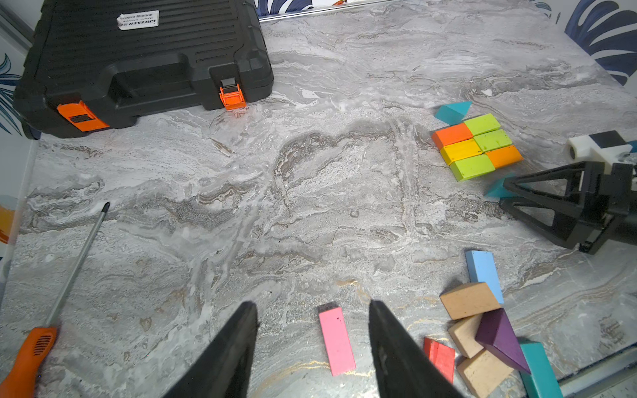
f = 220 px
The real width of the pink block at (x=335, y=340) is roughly 0.030 m.
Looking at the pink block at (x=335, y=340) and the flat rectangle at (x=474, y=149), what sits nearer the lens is the pink block.
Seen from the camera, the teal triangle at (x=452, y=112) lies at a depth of 0.394 m.
